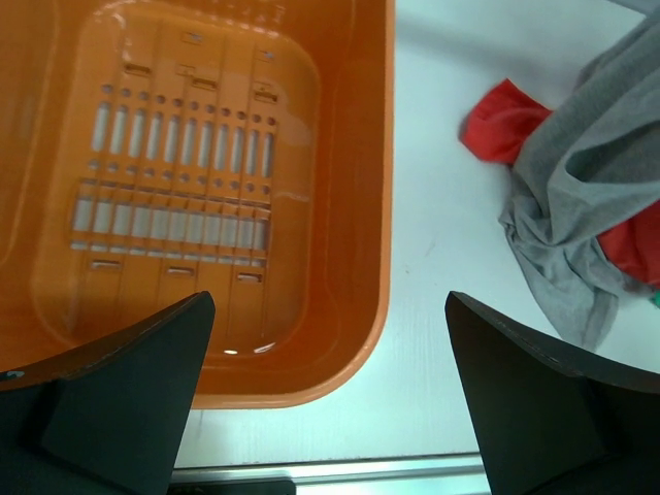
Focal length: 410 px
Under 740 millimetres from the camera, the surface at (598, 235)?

yes

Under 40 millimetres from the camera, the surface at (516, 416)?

no

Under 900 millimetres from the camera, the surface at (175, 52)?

yes

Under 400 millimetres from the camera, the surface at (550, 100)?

no

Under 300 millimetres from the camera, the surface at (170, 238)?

no

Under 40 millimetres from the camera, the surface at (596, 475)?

no

